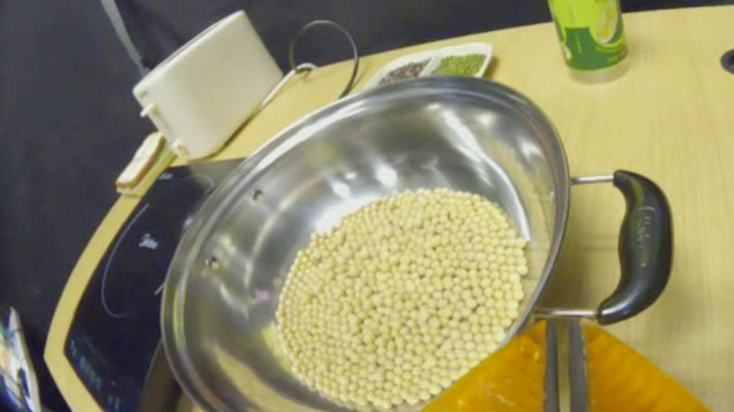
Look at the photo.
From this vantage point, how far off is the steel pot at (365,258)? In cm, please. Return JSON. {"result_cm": 28.0}
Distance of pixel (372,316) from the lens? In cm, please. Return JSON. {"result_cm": 24.7}
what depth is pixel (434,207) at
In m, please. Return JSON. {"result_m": 0.280}
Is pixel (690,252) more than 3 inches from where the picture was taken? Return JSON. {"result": true}
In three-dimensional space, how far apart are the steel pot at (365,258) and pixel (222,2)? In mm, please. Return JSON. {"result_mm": 767}
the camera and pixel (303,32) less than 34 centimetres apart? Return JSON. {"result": false}
